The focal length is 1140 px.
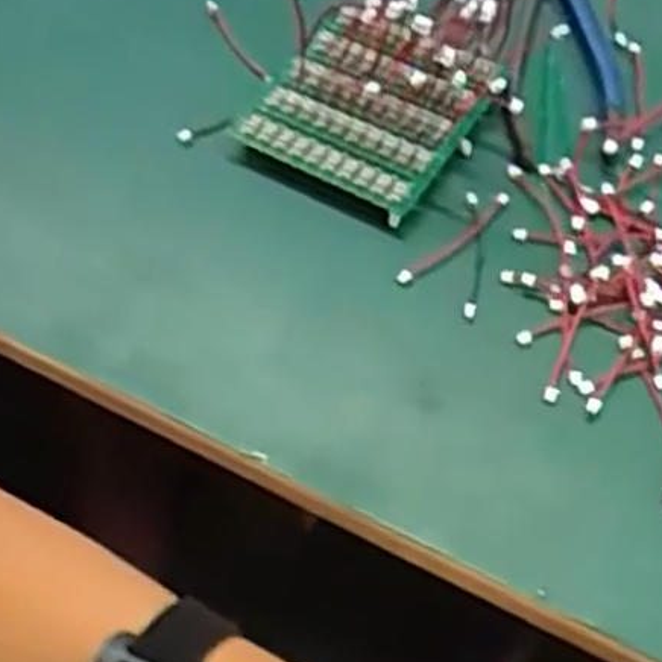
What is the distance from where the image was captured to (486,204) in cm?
45.1

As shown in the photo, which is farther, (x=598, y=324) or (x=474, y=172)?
(x=474, y=172)

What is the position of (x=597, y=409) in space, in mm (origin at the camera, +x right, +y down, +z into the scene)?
(94, 27, 398)

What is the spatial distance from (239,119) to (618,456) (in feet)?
0.678

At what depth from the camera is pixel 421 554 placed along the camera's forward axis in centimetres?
37.8

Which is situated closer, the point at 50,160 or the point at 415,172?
the point at 415,172

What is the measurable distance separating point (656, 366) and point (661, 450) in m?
0.033

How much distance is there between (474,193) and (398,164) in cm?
3.2

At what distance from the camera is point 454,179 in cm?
45.4

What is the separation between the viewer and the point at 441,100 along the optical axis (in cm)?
45.6

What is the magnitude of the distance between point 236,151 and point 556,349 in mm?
155

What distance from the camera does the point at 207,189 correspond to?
470mm

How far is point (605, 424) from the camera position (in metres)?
0.398

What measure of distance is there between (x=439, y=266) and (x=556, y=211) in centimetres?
5.5

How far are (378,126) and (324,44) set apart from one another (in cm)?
4.9

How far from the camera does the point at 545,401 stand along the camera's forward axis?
1.323ft

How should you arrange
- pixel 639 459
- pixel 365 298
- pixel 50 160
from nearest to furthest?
pixel 639 459 → pixel 365 298 → pixel 50 160

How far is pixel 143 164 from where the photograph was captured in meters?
0.482

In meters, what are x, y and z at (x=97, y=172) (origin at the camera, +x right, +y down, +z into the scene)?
(-0.095, -0.065, 0.490)

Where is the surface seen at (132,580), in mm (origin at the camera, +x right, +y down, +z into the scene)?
(-66, 84, 384)

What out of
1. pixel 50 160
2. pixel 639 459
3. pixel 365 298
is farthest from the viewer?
pixel 50 160

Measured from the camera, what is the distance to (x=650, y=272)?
425 mm

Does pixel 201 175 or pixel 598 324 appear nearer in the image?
pixel 598 324
